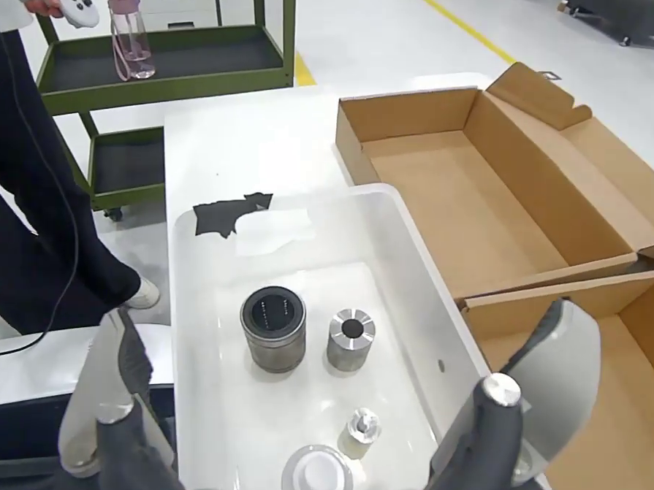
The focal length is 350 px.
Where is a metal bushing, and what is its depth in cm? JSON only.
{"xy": [272, 312], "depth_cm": 29.0}
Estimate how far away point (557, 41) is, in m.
2.07
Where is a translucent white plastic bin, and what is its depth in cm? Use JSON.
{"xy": [340, 248], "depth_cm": 36.3}
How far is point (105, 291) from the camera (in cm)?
90.8
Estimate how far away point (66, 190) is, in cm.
69.9
